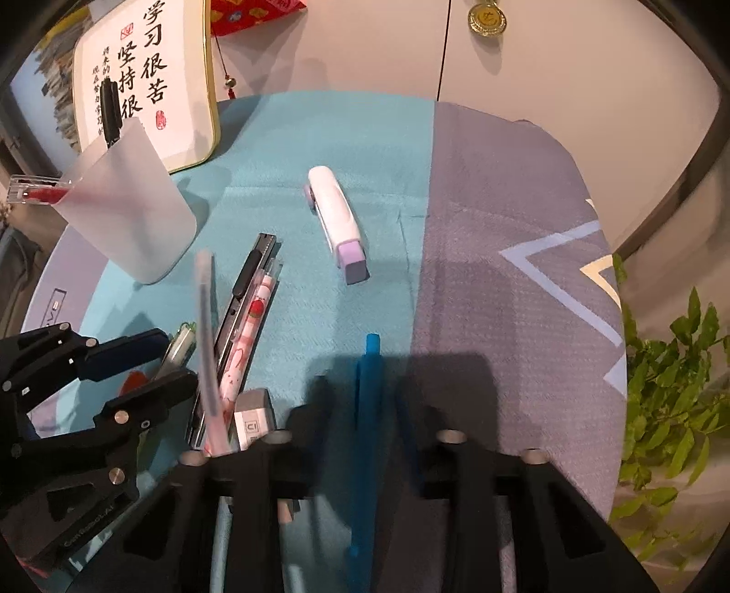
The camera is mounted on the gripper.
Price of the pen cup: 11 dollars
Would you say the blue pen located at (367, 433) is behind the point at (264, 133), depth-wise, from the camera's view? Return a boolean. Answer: false
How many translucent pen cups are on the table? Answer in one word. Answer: One
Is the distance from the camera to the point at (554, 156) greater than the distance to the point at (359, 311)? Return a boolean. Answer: true
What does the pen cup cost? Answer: The pen cup costs 11 dollars.
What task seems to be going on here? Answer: Robot grippers seem to be picking up or tidying stationery on a table.
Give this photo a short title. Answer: Robot grippers over a stationery table
